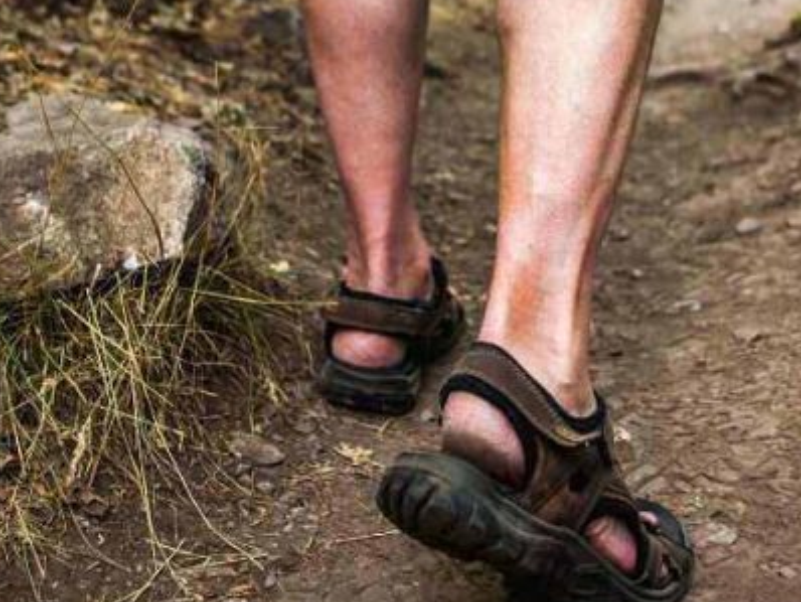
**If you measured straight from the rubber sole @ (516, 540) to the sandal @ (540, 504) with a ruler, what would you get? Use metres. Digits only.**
0.036

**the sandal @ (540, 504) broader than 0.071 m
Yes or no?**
Yes

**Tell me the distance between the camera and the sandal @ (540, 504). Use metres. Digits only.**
0.858

